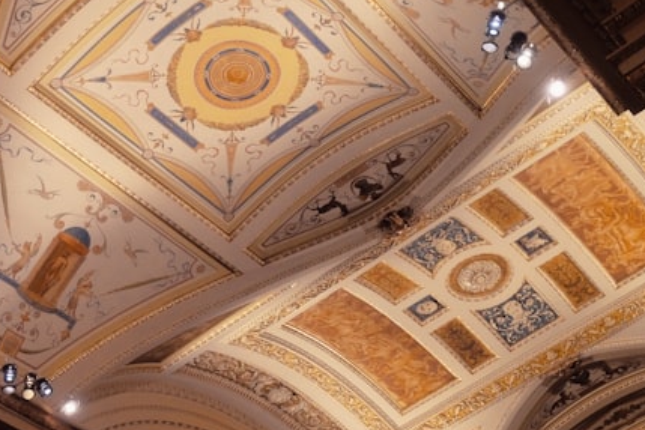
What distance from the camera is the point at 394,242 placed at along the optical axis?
10.9 metres

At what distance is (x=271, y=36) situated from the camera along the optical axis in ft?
30.4

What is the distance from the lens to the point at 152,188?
9.93 m

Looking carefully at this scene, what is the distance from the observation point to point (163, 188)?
9.96 m

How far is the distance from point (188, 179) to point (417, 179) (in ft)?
6.60

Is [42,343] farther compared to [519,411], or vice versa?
[519,411]

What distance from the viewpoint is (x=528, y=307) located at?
40.5ft

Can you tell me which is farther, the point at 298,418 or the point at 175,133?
the point at 298,418

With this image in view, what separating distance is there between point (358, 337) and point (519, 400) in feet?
6.78

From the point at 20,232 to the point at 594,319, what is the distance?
20.1 ft

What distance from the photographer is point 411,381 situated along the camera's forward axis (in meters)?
13.2

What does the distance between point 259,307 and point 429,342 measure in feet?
6.92

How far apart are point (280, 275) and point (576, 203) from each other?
298cm

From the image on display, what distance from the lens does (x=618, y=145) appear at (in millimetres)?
10731

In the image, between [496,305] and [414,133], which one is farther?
[496,305]

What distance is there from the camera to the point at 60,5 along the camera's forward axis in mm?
8955

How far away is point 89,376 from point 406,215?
123 inches

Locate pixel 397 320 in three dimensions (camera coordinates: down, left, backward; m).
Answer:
(1.12, -0.80, -12.46)

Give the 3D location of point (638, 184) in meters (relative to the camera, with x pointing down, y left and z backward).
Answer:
(-0.30, -3.01, -11.08)

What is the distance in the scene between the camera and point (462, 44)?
9.34 metres

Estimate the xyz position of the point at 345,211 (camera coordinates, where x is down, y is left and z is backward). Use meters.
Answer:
(-0.04, -0.21, -10.61)
